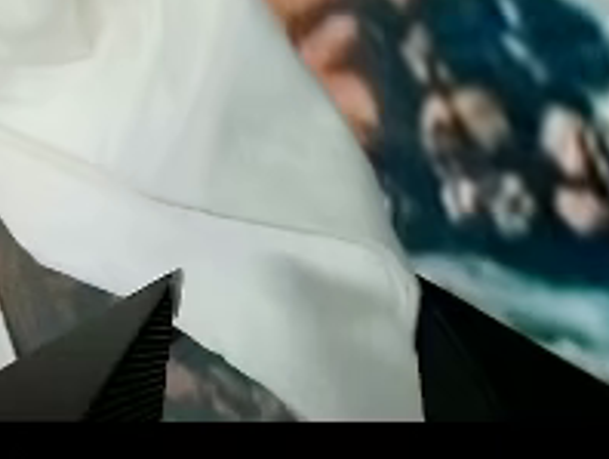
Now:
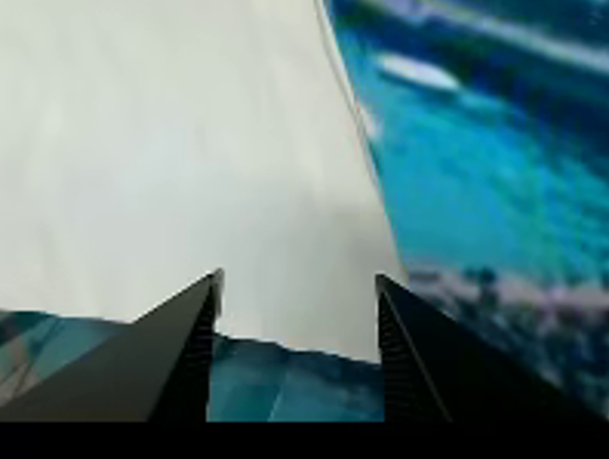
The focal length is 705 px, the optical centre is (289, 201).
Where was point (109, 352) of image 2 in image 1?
on the gripper
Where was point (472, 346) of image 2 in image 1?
on the gripper
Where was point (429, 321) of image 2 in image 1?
on the gripper
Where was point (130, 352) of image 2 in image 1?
on the gripper
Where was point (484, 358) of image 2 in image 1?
on the gripper
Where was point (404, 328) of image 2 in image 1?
on the gripper
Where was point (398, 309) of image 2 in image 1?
on the gripper
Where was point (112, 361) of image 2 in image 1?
on the gripper
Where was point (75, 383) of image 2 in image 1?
on the gripper
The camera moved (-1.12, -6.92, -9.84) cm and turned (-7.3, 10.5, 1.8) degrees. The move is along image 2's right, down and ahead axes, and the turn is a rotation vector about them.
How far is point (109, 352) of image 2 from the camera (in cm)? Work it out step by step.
Match in image 1: it moves with the camera, so can't triangulate
Estimated depth ≈ 13.8 cm
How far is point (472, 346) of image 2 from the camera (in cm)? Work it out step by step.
Match in image 1: it moves with the camera, so can't triangulate
Estimated depth ≈ 15.0 cm
